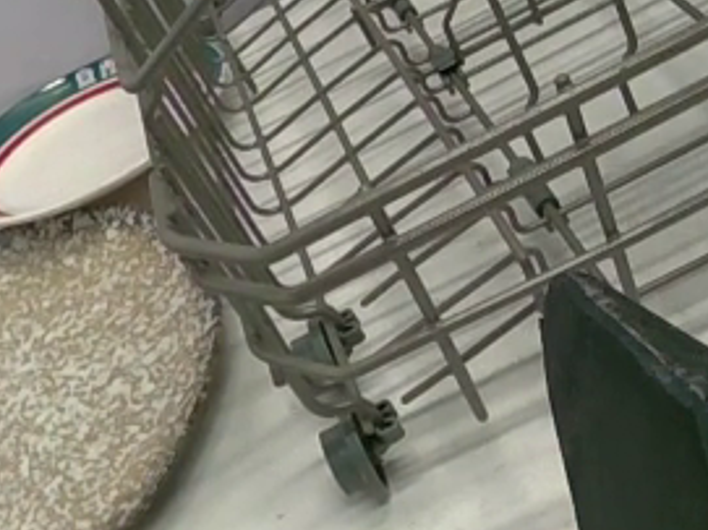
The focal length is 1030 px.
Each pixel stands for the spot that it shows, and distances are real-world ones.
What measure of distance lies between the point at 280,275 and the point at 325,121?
108 millimetres

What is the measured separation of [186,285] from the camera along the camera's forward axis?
20.47 inches

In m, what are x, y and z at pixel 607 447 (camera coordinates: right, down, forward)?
(0.029, 0.021, 0.123)

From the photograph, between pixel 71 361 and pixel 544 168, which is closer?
pixel 544 168

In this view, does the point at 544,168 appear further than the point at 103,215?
No

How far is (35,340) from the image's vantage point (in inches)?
21.48

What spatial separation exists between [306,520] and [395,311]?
0.100 m

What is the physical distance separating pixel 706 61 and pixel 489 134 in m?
0.234

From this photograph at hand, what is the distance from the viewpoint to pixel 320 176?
0.526 metres

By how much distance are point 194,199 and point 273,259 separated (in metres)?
0.077

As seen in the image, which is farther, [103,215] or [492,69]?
[103,215]

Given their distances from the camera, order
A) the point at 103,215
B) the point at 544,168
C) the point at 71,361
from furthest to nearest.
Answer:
the point at 103,215, the point at 71,361, the point at 544,168

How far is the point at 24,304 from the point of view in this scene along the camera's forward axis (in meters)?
0.573

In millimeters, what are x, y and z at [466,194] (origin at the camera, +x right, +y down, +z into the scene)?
(51, -33, 476)

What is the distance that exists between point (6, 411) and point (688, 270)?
33.2cm

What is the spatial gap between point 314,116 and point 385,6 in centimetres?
8.5

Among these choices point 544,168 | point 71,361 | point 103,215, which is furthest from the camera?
point 103,215

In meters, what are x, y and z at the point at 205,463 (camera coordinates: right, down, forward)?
(-0.065, 0.085, 0.451)

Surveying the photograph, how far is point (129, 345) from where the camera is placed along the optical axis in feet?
1.686

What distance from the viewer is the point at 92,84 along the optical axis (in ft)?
2.321

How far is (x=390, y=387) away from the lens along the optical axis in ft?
1.419

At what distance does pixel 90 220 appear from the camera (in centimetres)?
58.8

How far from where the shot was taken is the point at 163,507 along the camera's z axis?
0.444m
